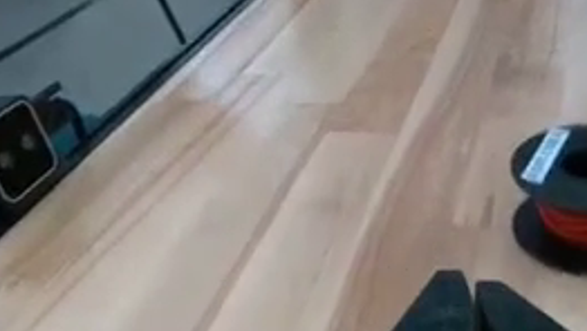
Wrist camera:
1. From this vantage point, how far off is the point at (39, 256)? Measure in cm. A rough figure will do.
37 cm
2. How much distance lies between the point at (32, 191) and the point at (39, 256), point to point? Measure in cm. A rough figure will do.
5 cm
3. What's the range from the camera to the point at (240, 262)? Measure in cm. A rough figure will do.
33 cm
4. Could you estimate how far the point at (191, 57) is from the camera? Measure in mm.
558 mm
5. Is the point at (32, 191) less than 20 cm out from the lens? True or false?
false
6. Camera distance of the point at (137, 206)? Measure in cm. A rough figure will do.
39 cm
